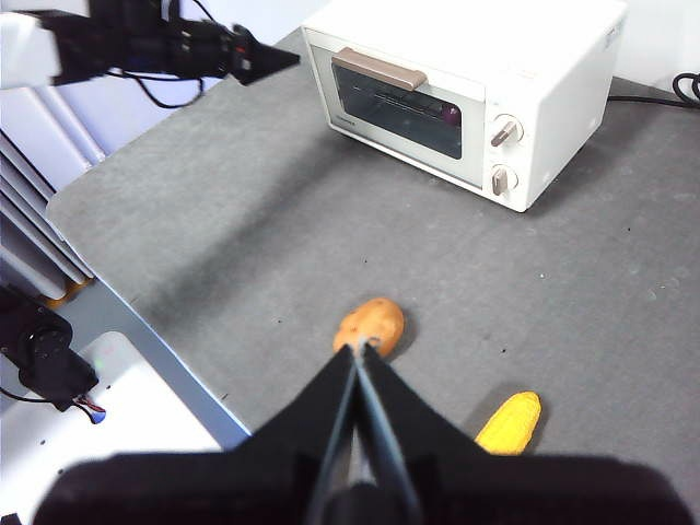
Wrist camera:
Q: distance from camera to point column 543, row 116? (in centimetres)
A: 52.9 cm
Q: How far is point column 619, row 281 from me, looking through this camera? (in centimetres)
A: 58.7 cm
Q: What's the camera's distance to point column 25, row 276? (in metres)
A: 1.550 m
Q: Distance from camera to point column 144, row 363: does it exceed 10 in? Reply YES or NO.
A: YES
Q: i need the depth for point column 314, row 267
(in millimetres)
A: 676 mm
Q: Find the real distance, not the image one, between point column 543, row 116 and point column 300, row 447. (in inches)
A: 20.8 in
